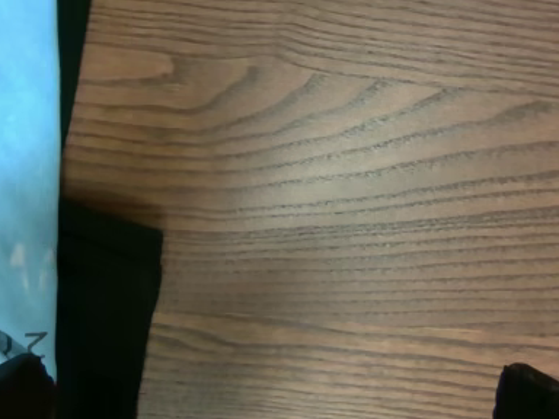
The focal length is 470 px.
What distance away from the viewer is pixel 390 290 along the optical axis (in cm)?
23.6

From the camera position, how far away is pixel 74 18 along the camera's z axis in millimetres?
215

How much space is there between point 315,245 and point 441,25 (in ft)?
0.406

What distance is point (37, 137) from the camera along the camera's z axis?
0.685ft

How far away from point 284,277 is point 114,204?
0.089 m

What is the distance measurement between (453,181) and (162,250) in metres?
0.147

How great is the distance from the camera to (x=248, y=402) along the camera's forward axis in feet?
0.764

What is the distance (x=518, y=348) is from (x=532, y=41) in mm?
155

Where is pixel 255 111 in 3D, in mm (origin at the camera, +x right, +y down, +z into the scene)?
(-11, -47, 226)

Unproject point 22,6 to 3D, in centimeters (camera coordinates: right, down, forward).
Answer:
(-11.4, -9.0, 20.7)

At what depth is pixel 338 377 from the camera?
0.774 feet

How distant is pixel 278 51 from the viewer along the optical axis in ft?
0.740

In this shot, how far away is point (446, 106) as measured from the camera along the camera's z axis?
234mm

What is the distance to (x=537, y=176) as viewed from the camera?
9.41 inches

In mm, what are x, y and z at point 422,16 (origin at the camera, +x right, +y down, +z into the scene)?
(70, -94, 230)

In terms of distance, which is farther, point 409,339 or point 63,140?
point 409,339

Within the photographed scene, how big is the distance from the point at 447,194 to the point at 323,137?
68 millimetres

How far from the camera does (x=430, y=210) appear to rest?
9.27 inches

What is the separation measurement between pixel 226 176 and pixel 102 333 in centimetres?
9.4
